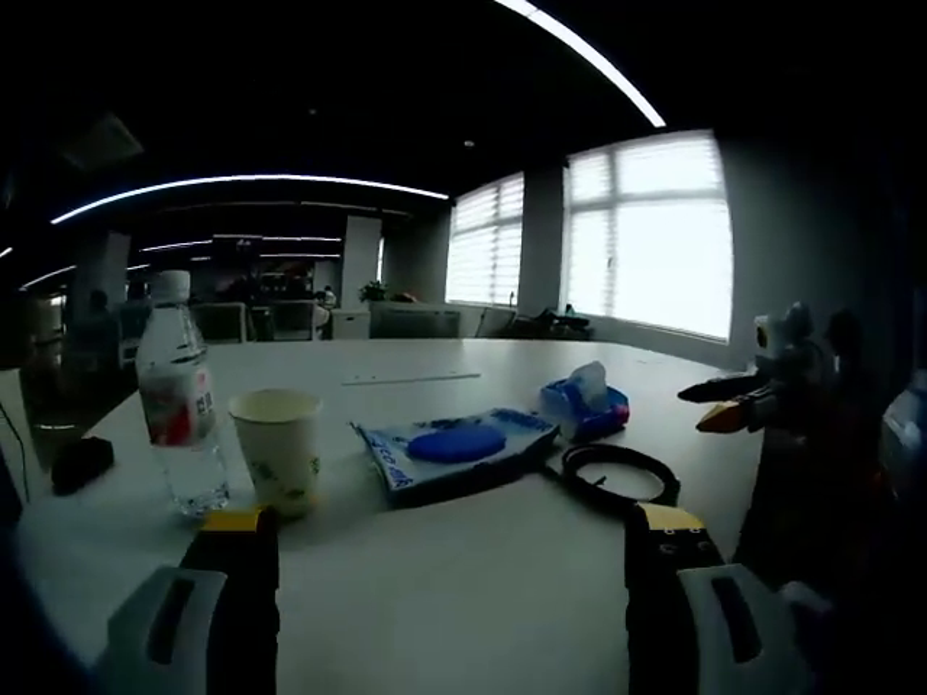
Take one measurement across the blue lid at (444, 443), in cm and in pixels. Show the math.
True span ≈ 9.8 cm
Edge pixels: (409, 443), (504, 443)
Span in pixels = 504 − 409 = 95 px
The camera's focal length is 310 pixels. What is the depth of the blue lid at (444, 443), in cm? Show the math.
Depth = focal length × true span / span in pixels = 310 × 9.8 / 95 = 32.0 cm
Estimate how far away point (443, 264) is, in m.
5.00
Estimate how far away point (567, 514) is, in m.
0.22
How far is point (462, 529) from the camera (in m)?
0.20
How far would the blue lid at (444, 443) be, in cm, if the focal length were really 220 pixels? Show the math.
Depth = focal length × true span / span in pixels = 220 × 9.8 / 95 = 22.7 cm
